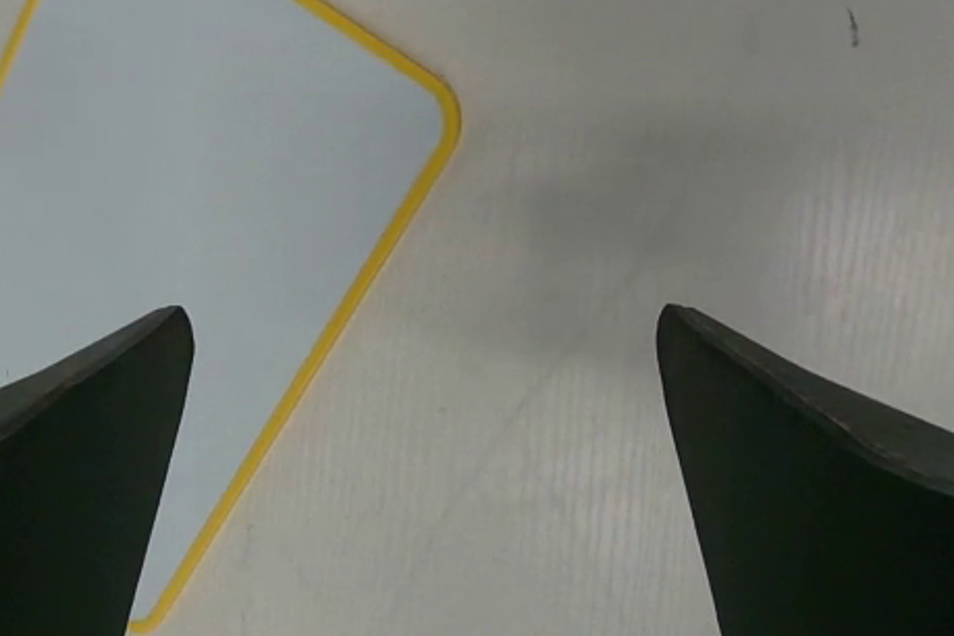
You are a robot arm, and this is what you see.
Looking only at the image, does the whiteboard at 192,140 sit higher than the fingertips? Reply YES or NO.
YES
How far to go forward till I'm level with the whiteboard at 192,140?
~0.173m
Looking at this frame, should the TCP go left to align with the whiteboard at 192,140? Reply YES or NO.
YES
